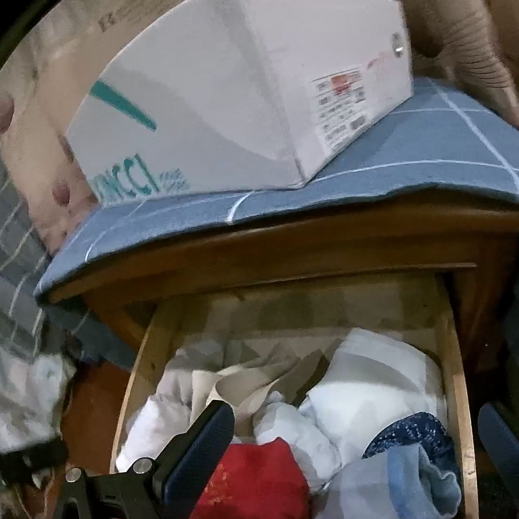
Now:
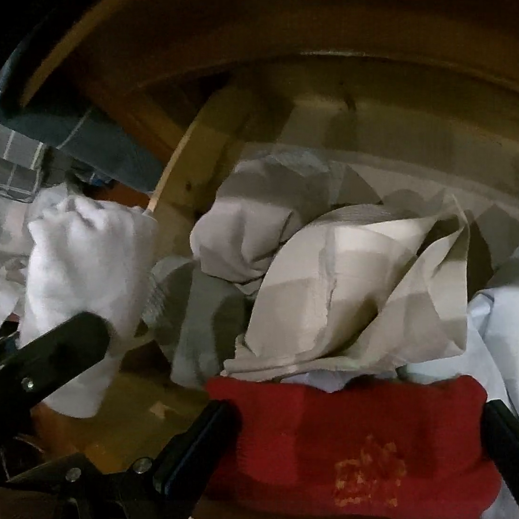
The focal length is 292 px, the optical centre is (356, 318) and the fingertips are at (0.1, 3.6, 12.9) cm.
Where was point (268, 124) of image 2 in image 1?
[198, 319]
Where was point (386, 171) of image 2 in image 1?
[268, 339]
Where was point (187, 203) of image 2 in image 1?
[153, 376]
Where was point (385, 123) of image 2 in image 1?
[265, 306]
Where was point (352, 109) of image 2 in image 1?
[243, 301]
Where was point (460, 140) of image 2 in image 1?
[314, 301]
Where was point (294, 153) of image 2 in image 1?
[204, 340]
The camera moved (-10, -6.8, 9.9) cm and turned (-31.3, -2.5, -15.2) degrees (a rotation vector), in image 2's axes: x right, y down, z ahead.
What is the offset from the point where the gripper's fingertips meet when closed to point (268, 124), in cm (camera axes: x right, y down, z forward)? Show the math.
Match in image 1: (198, 319)
Lens distortion: too large to triangulate
Depth ≈ 22.8 cm
Right of the camera ≈ -8.6 cm
Down from the camera ≈ -18.8 cm
Offset = (right, down, depth) - fingertips = (-8.6, -18.8, 22.8) - (0.1, 3.6, 12.9) = (-8.7, -22.4, 9.9) cm
Between the fingers? no
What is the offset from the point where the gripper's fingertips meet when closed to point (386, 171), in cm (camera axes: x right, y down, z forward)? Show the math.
Match in image 1: (268, 339)
Lens distortion: too large to triangulate
Depth ≈ 21.3 cm
Right of the camera ≈ 2.4 cm
Down from the camera ≈ -11.8 cm
Offset = (right, down, depth) - fingertips = (2.4, -11.8, 21.3) - (0.1, 3.6, 12.9) = (2.3, -15.4, 8.4) cm
Between the fingers? no
